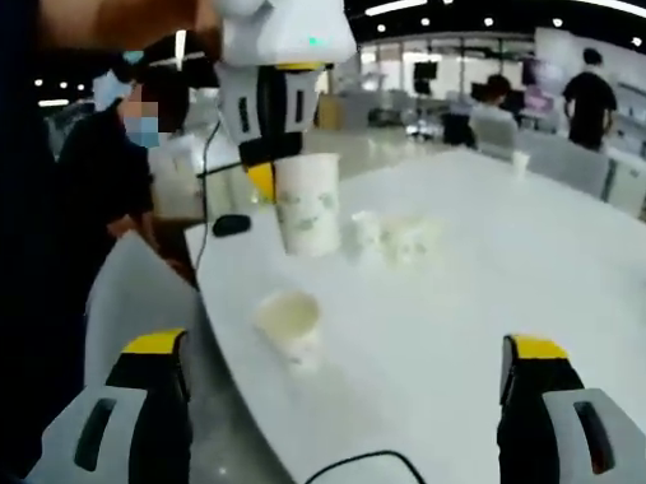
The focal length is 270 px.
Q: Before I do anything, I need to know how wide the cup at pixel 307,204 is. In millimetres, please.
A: 73
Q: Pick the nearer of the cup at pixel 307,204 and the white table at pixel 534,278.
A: cup
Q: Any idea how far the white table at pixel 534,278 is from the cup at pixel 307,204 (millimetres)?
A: 416
